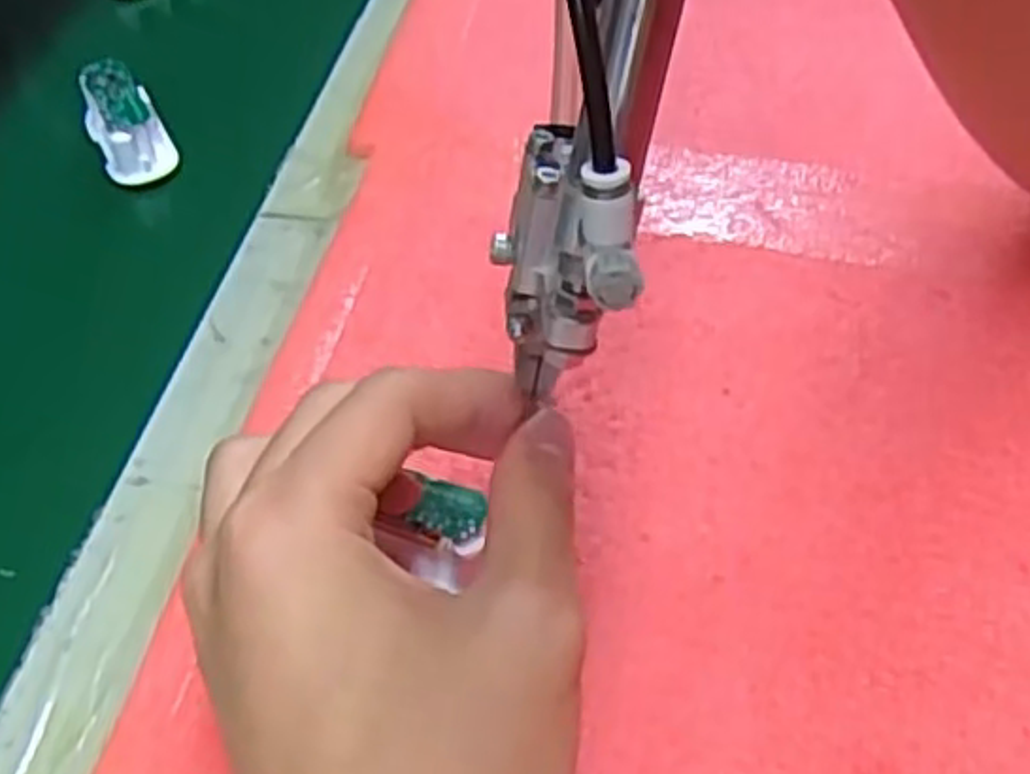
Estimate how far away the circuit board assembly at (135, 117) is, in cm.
45.1
